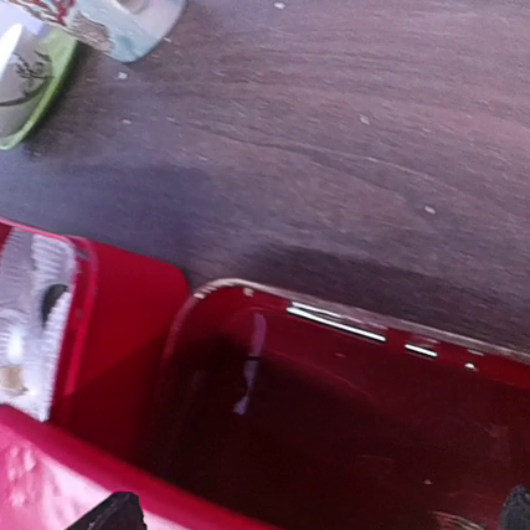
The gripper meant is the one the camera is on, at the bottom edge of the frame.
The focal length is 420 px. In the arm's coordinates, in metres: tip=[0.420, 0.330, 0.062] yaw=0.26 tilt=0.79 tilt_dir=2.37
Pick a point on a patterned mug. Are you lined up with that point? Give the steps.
Patterned mug: pixel (122, 27)
Going straight down, the gripper lands at: (382, 485)
Gap right in the image ≈ -0.142 m
Gap up in the image ≈ 0.258 m
Image right, in the arm's axes = (cos(yaw), sin(yaw)) = (cos(0.26), sin(0.26)) = (0.966, 0.257)
Image up, in the arm's axes = (-sin(yaw), cos(yaw)) = (-0.257, 0.966)
Move = gap right × image right + gap up × image up = -0.142 × (0.966, 0.257) + 0.258 × (-0.257, 0.966) = (-0.203, 0.213) m
Goal = tip + move = (0.420, 0.330) + (-0.203, 0.213) = (0.217, 0.543) m
Length of the move = √((-0.203)² + 0.213²) = 0.294 m
Lined up (within 0.02 m)? 0.294 ≥ 0.02, so no
